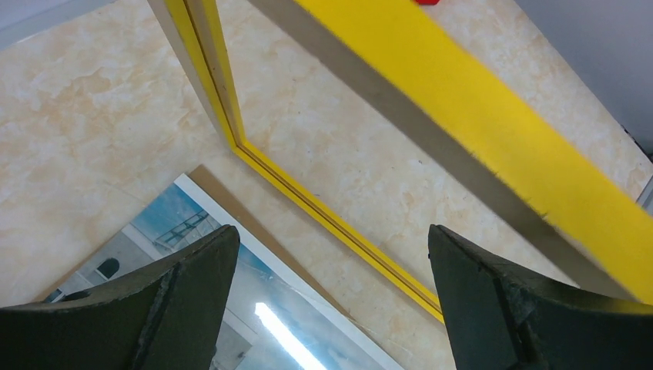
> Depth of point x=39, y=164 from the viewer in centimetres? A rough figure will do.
34
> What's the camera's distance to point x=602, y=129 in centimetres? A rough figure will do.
58
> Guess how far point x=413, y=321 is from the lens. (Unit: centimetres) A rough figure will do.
41
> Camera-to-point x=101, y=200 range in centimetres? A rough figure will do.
35
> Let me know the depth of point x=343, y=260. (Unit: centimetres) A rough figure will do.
41
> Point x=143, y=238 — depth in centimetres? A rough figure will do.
35
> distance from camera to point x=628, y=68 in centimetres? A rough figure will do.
58
